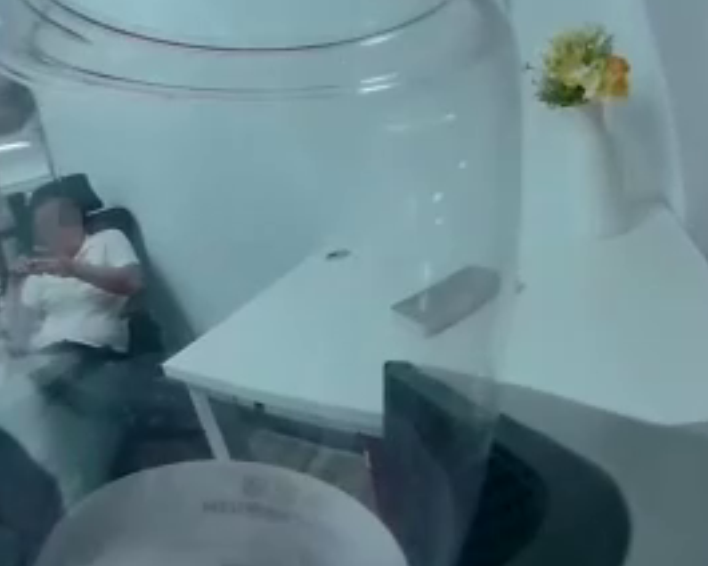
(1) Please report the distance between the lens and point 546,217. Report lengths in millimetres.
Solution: In camera coordinates, point 546,217 has a depth of 819 millimetres.
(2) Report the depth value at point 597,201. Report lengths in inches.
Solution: Point 597,201 sits 27.6 inches from the camera.
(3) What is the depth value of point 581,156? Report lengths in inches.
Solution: Point 581,156 sits 27.1 inches from the camera.
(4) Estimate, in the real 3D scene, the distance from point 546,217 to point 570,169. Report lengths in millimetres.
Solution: The vector from point 546,217 to point 570,169 has a length of 120 millimetres.
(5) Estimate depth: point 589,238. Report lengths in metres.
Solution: The range from the camera to point 589,238 is 0.745 metres.
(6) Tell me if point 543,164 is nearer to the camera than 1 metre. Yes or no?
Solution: yes
